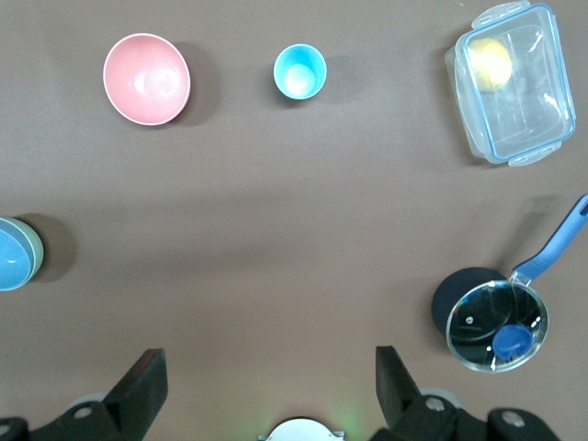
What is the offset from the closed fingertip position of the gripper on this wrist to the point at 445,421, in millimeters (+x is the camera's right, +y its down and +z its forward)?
(52, -5, -67)

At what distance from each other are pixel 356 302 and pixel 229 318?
0.248 metres

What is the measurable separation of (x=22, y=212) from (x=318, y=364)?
630mm

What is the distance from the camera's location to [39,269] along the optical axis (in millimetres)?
673

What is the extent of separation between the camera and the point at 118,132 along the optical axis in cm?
61.3

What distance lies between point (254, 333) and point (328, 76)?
493 millimetres

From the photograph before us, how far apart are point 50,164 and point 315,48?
505 mm

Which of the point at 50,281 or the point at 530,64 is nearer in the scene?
the point at 530,64

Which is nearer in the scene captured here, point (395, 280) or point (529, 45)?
point (529, 45)

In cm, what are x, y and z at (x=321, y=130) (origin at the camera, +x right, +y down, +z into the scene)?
(4.3, -15.6, 61.0)

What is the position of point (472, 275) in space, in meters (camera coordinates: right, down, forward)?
(0.315, 0.095, 0.632)

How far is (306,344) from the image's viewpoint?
70.5cm

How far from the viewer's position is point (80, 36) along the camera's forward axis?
0.578 meters

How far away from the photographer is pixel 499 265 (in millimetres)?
664

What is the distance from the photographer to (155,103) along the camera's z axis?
1.945 feet

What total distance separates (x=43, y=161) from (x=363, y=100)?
571 mm

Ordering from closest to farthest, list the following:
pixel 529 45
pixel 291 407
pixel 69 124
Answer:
pixel 529 45 → pixel 69 124 → pixel 291 407

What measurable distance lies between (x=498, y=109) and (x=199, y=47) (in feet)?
1.614

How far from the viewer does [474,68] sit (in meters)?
0.529

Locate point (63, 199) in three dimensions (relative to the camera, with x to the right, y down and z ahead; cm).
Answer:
(-42.3, -4.0, 64.2)

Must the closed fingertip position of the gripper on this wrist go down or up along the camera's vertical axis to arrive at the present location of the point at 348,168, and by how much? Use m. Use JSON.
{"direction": "up", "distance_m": 0.153}

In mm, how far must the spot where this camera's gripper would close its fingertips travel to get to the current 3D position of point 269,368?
605

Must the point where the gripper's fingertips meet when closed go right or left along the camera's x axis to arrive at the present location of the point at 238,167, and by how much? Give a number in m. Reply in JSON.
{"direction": "left", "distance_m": 0.091}

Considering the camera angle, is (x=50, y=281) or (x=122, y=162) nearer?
(x=122, y=162)

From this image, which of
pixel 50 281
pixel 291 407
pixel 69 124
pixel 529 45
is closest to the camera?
pixel 529 45

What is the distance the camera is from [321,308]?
0.686 m

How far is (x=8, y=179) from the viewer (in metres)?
0.633
